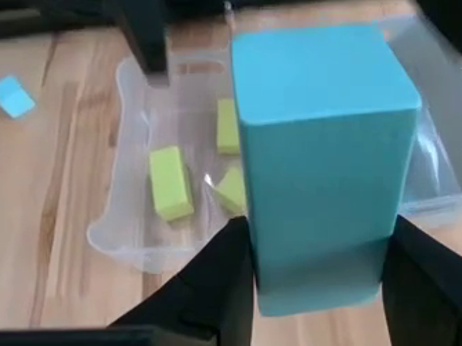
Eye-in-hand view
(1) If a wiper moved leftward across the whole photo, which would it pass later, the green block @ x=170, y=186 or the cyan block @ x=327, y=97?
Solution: The green block
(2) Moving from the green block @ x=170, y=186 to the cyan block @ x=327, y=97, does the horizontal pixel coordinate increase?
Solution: Yes
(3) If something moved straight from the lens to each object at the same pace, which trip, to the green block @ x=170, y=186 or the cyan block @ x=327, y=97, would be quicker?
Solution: The cyan block
